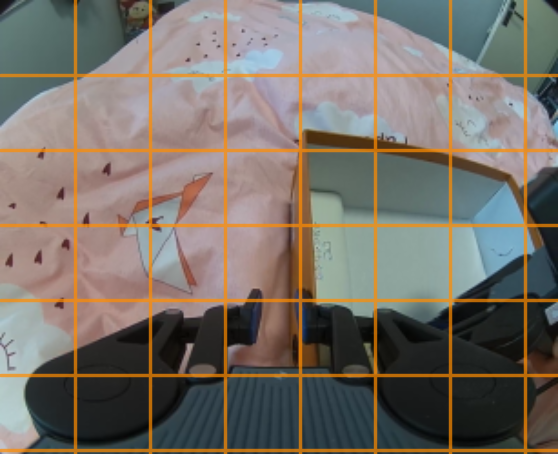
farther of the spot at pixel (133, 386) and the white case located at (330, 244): The white case located at (330, 244)
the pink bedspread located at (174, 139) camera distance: 11.4 inches
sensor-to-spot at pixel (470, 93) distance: 17.1 inches
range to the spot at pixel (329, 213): 11.5 inches
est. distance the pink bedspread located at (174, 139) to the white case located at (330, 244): 8.9 inches
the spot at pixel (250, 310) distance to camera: 4.5 inches
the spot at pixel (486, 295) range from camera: 6.6 inches
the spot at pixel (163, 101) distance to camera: 11.7 inches
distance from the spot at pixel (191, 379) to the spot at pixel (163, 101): 13.9 inches
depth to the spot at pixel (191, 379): 2.2 inches
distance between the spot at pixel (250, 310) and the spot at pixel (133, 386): 2.8 inches
